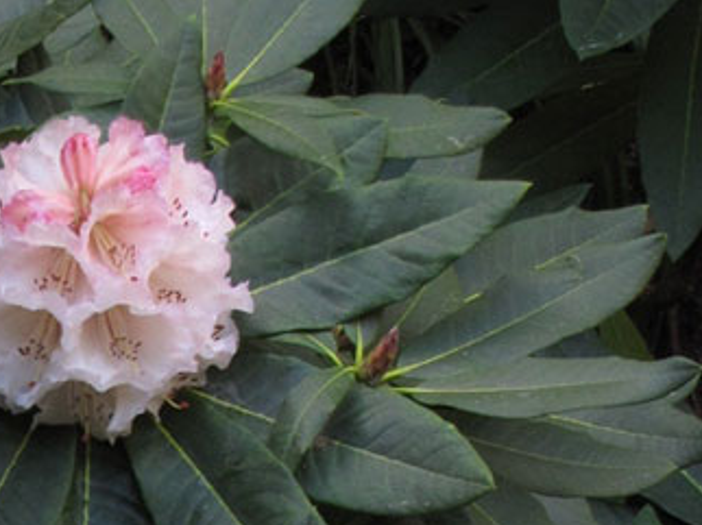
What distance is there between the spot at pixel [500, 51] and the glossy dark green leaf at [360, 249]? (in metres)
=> roughly 0.56 m
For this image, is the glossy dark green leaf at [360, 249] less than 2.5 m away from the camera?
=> yes
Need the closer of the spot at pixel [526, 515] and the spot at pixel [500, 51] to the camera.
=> The spot at pixel [526, 515], by the look of it.
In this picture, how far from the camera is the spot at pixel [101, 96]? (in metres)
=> Roughly 1.32 m.
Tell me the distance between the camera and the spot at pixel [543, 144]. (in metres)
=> Its depth is about 1.82 m.
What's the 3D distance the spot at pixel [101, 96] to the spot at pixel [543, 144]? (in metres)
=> I'd say 0.57 m.
